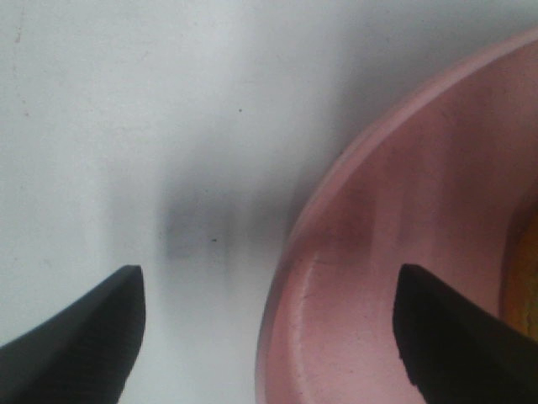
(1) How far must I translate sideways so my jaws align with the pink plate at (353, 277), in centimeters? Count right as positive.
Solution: 2.9
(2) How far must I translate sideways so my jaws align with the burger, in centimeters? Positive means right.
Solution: 8.2
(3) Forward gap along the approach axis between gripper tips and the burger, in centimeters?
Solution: 1.3
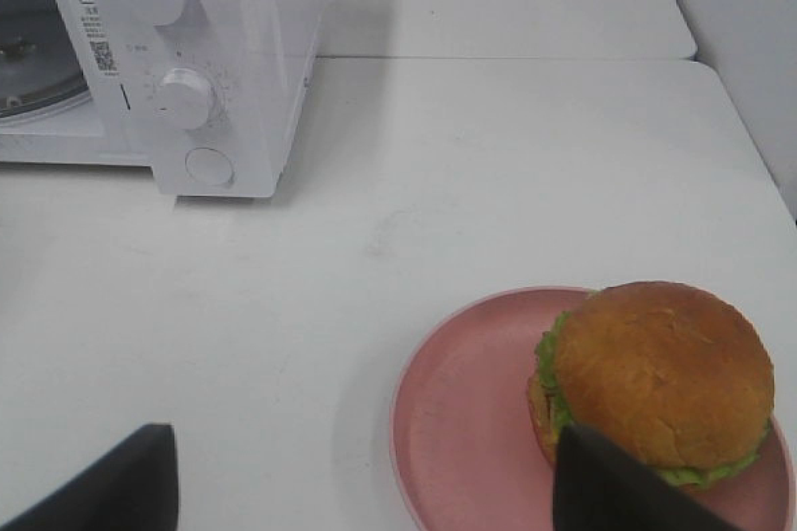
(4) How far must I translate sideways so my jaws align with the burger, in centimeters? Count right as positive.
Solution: 13.4
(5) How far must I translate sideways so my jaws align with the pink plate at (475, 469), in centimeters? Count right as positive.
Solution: 6.5
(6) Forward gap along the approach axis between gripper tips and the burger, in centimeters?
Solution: 16.8
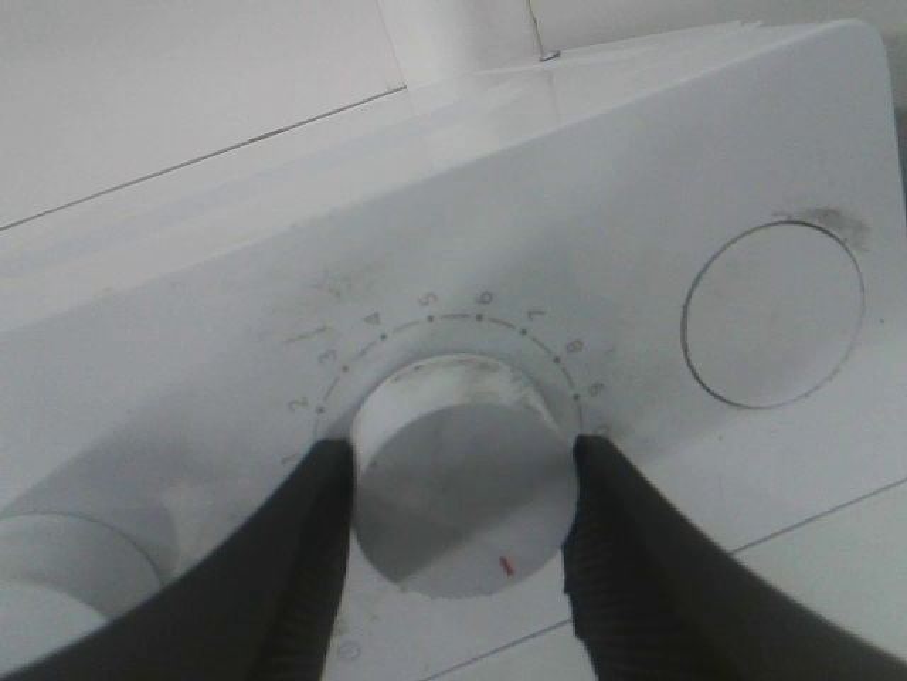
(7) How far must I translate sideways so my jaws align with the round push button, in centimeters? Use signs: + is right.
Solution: 5.9
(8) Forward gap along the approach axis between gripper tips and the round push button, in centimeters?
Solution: 2.0
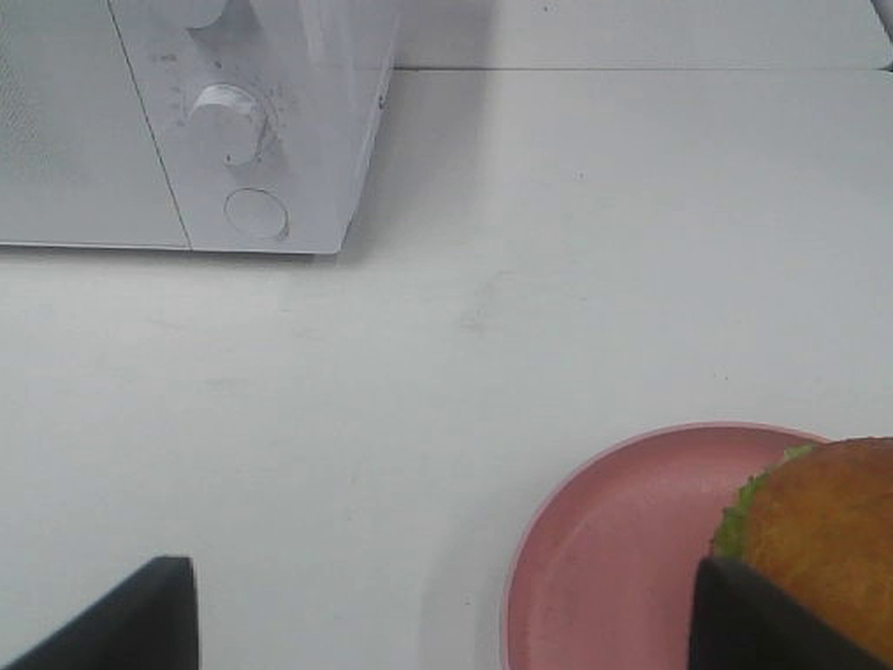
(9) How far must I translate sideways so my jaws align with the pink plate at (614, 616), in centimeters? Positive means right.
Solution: 7.6
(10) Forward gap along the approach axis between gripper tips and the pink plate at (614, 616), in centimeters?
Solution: 21.3
